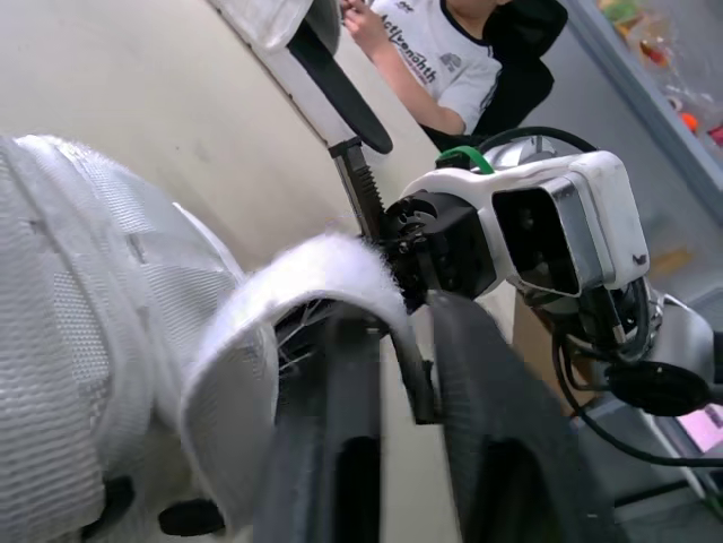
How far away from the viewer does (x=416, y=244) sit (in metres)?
0.187

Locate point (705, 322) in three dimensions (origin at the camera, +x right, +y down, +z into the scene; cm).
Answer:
(24.9, 3.8, 32.0)

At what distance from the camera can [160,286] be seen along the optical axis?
93 mm

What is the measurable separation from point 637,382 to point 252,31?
38.4 cm

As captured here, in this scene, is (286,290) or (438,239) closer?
(286,290)

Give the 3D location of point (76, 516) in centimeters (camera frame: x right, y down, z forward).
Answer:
(-4.4, 3.7, 6.7)

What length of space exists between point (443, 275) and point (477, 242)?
23 mm

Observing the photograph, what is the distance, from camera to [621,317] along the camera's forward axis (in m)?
0.296

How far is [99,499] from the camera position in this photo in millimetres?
69

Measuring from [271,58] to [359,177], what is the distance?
0.639 feet

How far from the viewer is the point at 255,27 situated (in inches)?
13.23

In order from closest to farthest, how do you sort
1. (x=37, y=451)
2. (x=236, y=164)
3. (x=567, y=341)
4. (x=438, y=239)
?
(x=37, y=451), (x=438, y=239), (x=236, y=164), (x=567, y=341)

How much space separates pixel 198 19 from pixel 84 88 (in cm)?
15.0

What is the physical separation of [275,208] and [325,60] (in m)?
0.189

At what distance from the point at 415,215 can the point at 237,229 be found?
0.294 ft

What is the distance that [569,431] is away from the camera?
0.063m

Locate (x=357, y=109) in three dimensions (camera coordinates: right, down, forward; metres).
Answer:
(-0.004, -0.136, 0.373)

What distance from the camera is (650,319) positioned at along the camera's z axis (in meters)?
0.302

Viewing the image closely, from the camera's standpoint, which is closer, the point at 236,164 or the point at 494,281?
the point at 494,281

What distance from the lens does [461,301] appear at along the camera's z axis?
8.8 centimetres

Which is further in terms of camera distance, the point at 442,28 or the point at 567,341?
the point at 442,28

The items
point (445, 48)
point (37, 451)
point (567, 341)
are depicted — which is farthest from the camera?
point (445, 48)

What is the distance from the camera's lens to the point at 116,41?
0.237 m
